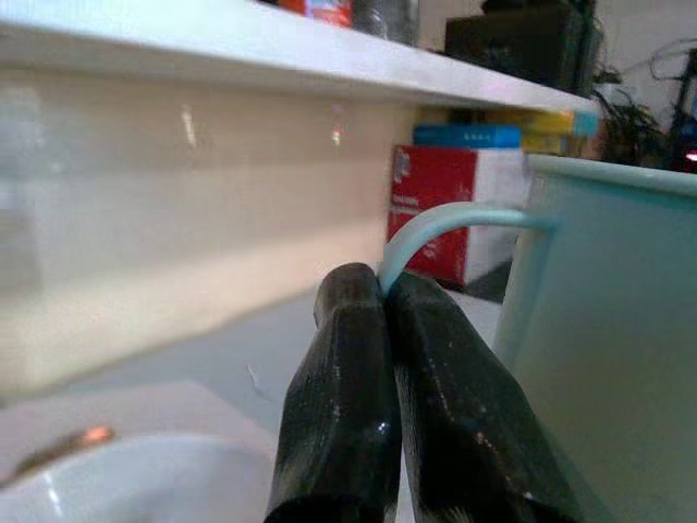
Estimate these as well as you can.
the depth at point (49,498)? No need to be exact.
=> 8 inches
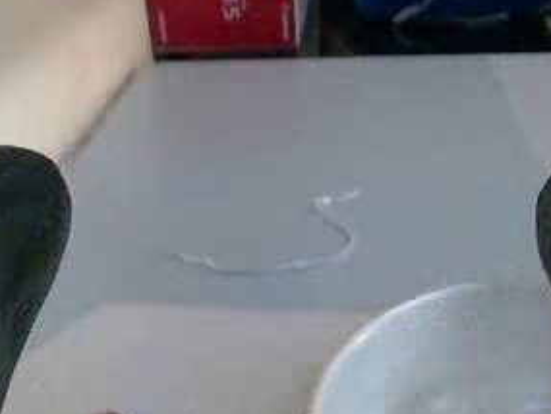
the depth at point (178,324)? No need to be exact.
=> 15 inches
